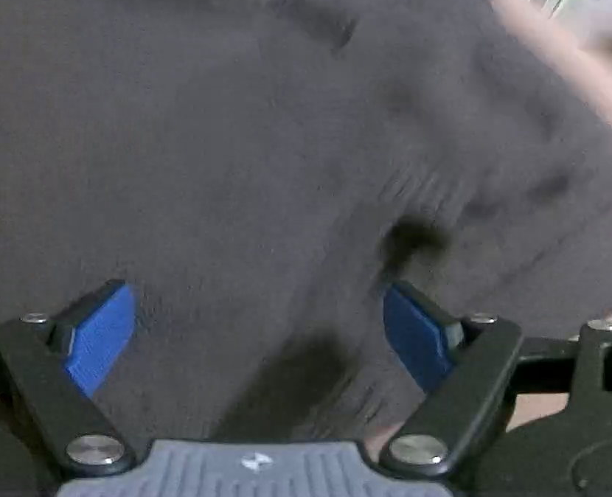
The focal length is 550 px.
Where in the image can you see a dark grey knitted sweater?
[172,118]

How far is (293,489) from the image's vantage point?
0.06 metres

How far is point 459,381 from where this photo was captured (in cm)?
8.4

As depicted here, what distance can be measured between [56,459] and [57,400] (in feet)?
0.05

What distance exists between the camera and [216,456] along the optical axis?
6.6cm

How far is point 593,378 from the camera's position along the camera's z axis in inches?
3.12

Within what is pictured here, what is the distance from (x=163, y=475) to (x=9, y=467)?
19 mm

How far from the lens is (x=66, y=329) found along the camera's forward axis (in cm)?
10.0

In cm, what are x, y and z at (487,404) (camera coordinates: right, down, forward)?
(2.7, 2.4, 7.8)

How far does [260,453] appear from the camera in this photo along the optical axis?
0.07m

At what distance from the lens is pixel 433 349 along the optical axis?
110 mm

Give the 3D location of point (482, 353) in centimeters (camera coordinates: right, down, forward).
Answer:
(3.1, 1.9, 9.3)

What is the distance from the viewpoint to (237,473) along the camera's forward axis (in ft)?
0.21
